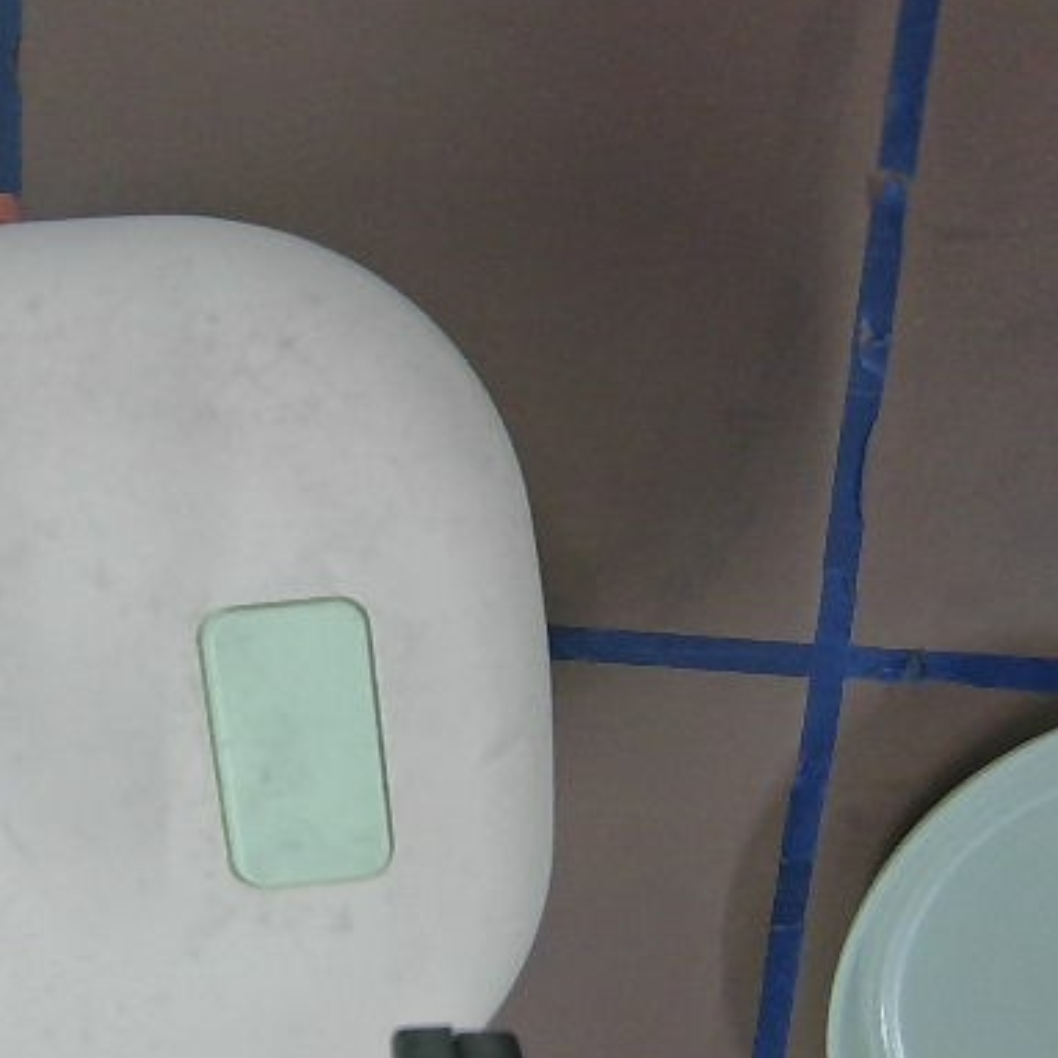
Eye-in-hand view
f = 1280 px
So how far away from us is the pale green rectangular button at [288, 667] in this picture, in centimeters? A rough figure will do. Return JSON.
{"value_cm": 19}
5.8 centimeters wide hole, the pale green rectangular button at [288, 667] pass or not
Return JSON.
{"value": true}
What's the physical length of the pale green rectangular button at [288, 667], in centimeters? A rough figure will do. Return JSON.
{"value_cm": 4}
